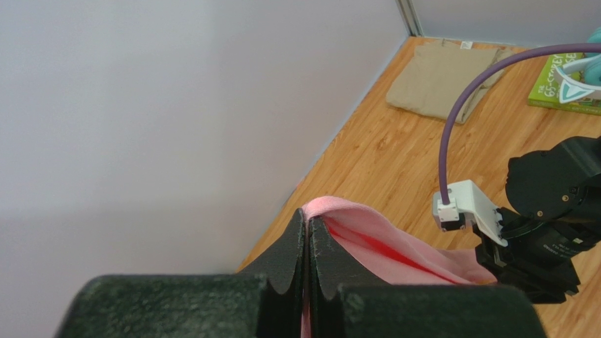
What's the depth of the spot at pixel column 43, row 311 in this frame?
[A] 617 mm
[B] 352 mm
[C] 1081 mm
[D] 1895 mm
A
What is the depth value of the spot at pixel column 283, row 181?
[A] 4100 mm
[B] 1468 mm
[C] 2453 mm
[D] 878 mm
D
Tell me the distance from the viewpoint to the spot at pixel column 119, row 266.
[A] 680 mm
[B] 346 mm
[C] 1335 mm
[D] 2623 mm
A
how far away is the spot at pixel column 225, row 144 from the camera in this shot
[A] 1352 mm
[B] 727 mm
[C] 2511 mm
B
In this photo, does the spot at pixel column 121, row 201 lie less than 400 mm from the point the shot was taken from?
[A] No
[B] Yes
A
